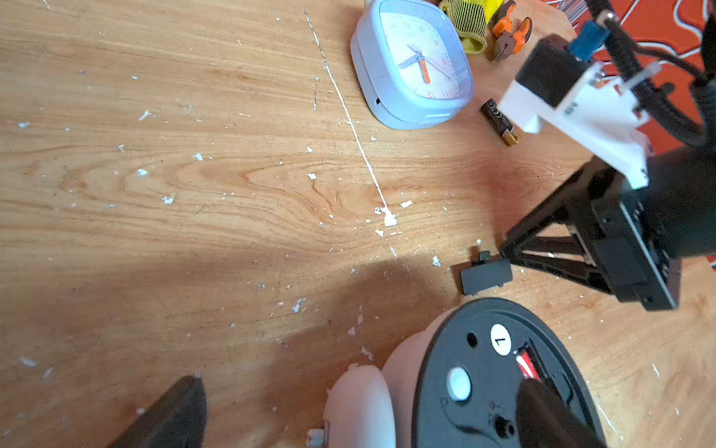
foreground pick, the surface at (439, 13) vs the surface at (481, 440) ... The surface at (481, 440).
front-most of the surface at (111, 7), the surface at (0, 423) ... The surface at (0, 423).
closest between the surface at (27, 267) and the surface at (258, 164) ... The surface at (27, 267).
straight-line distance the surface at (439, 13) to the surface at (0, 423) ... 32.7 cm.
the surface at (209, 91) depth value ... 19.7 cm.
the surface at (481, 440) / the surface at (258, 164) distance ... 16.7 cm.
